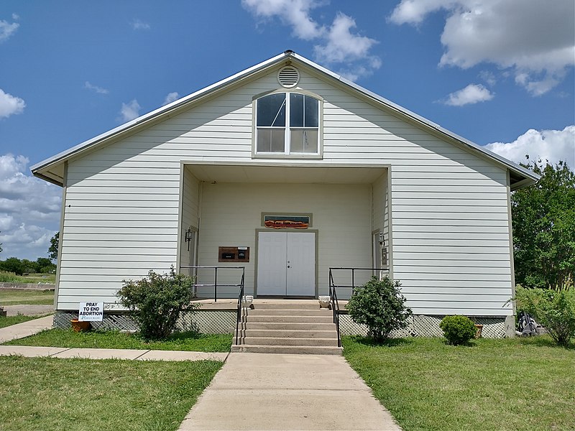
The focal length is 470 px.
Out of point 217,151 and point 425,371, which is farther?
point 217,151

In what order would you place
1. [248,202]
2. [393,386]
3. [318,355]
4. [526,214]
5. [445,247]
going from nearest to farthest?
[393,386], [318,355], [445,247], [248,202], [526,214]

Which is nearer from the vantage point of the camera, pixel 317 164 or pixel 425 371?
pixel 425 371

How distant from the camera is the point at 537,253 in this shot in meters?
18.9

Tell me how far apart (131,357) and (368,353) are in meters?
4.91

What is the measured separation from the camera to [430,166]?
1302cm

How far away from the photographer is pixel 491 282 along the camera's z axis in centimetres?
1260

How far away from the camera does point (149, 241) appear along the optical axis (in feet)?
41.4

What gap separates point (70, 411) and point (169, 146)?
842 centimetres

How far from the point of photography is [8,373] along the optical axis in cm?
757

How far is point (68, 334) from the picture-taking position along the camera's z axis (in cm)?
1164

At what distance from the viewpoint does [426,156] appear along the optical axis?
13.1 m

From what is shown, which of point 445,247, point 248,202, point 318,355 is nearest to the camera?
point 318,355

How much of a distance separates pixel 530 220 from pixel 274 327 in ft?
44.0

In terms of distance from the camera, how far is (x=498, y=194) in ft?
42.4

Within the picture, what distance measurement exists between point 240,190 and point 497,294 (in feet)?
27.3

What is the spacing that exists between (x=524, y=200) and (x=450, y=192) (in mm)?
9165

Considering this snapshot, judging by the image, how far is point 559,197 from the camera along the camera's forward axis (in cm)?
2011

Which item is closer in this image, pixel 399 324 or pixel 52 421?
pixel 52 421

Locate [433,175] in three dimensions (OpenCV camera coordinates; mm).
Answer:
(4041, -1102, 12992)

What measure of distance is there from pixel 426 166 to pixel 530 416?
819cm

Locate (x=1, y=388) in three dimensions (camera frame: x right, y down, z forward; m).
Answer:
(-4.09, 2.47, 6.72)

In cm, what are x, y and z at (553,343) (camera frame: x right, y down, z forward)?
(650, 314, 1151)
